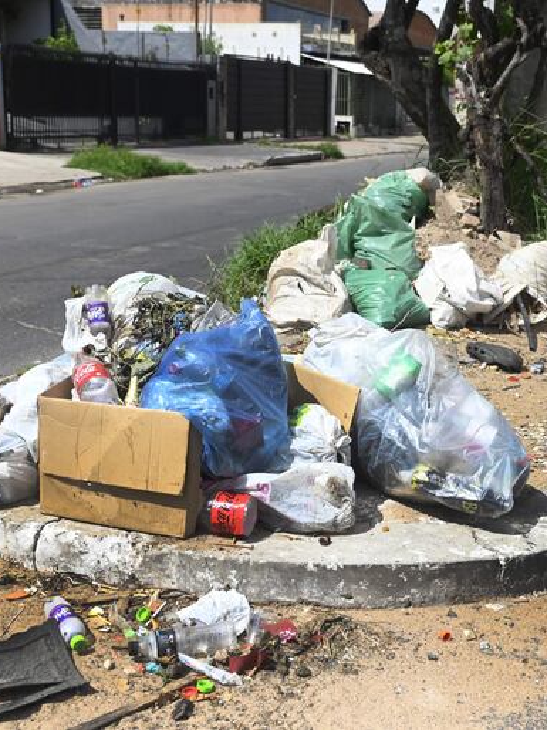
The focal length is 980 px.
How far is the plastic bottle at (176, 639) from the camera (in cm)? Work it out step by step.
Edge pixels: (128, 645), (238, 637)
Physical size ≈ 35.0 cm
Size in the image = √((238 − 128)² + (645 − 637)²) = 110 px
Depth = focal length × physical size ÷ size in the image = 980 × 35.0 ÷ 110 = 311.8 cm
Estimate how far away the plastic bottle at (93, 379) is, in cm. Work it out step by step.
Edge pixels: (95, 356), (95, 403)
Physical size ≈ 18.6 cm
Size in the image = 403 − 356 = 47 px
Depth = focal length × physical size ÷ size in the image = 980 × 18.6 ÷ 47 = 387.8 cm
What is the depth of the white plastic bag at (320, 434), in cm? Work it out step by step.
Edge pixels: (315, 403), (315, 462)
Physical size ≈ 23.7 cm
Size in the image = 462 − 403 = 59 px
Depth = focal length × physical size ÷ size in the image = 980 × 23.7 ÷ 59 = 393.7 cm
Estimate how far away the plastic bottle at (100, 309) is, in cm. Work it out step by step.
Edge pixels: (97, 284), (107, 341)
Physical size ≈ 27.0 cm
Size in the image = √((107 − 97)² + (341 − 284)²) = 58 px
Depth = focal length × physical size ÷ size in the image = 980 × 27.0 ÷ 58 = 456.2 cm
